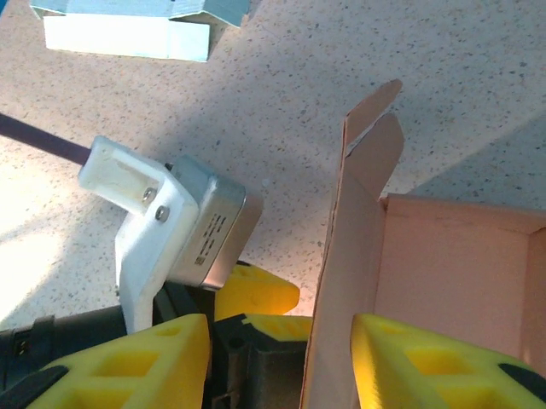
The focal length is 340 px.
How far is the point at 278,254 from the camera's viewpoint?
0.287 meters

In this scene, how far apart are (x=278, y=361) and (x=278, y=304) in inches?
2.94

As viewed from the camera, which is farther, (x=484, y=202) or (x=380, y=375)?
(x=484, y=202)

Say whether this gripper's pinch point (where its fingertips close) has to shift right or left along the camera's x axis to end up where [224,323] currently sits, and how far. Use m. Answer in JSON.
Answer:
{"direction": "left", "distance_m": 0.023}

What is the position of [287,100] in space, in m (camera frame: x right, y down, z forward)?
(0.012, -0.099, 0.305)

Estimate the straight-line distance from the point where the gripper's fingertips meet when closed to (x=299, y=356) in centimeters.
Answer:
5.5

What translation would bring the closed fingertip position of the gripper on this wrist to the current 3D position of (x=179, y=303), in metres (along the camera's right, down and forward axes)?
(-0.042, 0.007, 0.052)

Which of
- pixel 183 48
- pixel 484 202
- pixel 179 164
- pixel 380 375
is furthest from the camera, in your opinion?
pixel 183 48

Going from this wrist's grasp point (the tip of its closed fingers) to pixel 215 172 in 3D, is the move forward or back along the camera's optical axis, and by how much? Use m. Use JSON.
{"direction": "forward", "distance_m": 0.025}

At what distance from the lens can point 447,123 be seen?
0.857ft

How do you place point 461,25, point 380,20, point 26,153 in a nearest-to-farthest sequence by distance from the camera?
point 461,25, point 380,20, point 26,153

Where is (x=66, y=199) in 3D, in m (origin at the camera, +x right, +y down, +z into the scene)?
(-0.229, -0.009, 0.366)

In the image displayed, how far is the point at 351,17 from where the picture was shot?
29.7 cm

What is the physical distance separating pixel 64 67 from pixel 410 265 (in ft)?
1.441

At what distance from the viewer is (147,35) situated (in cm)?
34.8

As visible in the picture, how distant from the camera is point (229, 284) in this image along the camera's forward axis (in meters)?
0.182

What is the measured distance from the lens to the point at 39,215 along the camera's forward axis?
375 millimetres

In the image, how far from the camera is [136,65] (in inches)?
14.33

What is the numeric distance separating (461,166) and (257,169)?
16.6 centimetres

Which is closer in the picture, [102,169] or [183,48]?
[102,169]

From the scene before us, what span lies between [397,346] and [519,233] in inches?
8.51

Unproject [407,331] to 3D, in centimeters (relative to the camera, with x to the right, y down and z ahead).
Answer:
(3.1, 2.9, 7.7)

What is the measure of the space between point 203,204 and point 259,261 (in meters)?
0.186

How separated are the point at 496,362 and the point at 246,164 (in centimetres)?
26.3

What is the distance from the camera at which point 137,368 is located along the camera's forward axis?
73 millimetres

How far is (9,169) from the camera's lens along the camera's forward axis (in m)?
0.400

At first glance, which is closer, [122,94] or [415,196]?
[415,196]
